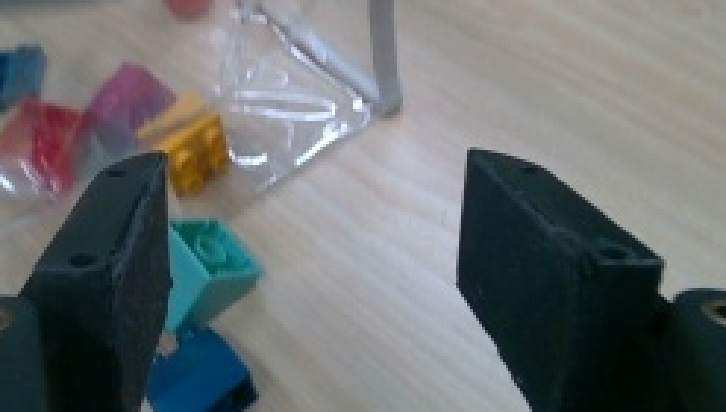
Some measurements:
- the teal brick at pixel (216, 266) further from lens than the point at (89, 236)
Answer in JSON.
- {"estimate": true}
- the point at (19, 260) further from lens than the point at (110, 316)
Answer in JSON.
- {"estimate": true}
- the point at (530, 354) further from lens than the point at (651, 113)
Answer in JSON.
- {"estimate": false}
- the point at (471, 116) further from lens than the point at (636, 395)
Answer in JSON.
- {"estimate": true}
